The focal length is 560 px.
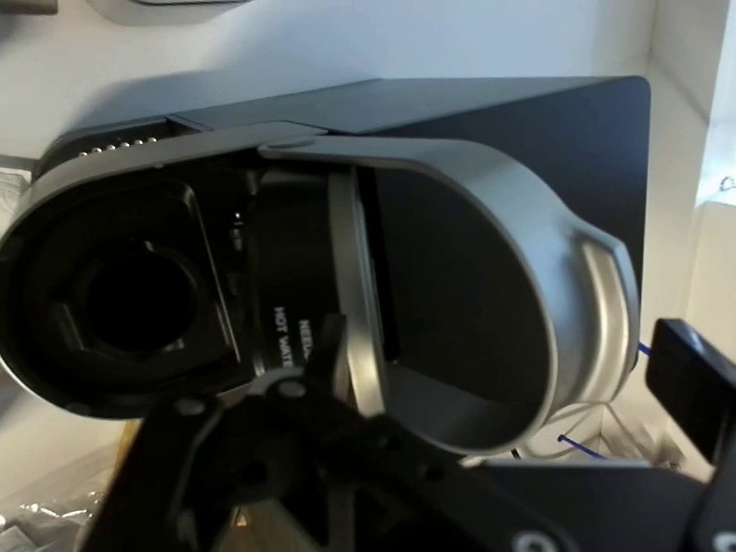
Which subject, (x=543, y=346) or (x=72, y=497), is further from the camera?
(x=72, y=497)

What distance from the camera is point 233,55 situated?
53.6 centimetres

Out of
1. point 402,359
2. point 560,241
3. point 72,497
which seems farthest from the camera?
point 72,497

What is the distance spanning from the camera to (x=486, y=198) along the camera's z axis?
175 mm

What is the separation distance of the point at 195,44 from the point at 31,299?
34.9cm

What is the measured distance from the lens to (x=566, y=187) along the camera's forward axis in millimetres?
314

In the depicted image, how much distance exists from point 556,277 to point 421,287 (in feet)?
0.32

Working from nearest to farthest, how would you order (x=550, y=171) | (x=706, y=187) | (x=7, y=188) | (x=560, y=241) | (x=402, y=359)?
(x=560, y=241), (x=402, y=359), (x=550, y=171), (x=7, y=188), (x=706, y=187)

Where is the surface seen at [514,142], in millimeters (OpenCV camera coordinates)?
(77, -69, 290)

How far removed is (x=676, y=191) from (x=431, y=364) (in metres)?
0.65

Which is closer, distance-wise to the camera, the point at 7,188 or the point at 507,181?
the point at 507,181

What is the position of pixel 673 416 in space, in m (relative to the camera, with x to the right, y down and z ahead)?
(0.080, 0.037, 0.144)

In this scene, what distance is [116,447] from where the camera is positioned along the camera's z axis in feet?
1.94

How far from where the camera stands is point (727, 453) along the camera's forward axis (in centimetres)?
8.8

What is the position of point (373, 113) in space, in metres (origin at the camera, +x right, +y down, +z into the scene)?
(0.004, -0.093, 0.321)

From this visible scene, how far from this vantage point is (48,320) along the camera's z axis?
25.3 centimetres

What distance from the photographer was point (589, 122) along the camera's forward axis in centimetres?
30.9

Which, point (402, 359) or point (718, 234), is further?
point (718, 234)

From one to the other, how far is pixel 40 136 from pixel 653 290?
79.0cm

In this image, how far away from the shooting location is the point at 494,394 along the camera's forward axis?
0.24 metres

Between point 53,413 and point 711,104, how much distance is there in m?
0.83

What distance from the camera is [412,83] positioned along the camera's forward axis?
51.0 cm

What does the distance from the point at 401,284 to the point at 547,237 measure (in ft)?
0.34
